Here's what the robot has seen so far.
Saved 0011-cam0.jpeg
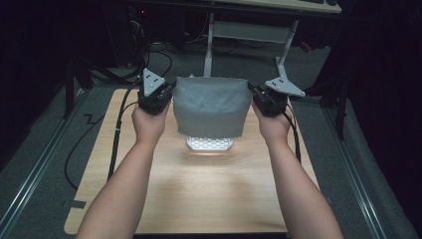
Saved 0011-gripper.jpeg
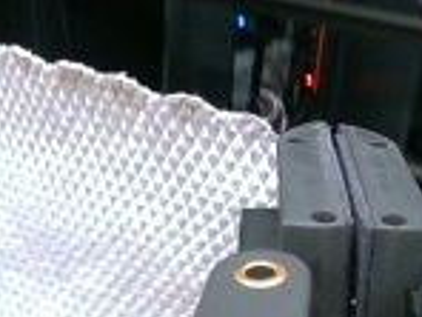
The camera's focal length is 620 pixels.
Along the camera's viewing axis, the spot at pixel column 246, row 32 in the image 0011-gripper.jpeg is 6.0ft out.
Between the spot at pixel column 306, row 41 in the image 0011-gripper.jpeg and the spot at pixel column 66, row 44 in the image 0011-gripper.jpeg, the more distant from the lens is the spot at pixel column 306, row 41 in the image 0011-gripper.jpeg.
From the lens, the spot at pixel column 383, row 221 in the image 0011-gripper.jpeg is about 0.3ft away.
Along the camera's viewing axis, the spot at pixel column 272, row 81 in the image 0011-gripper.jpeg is 6.4ft out.
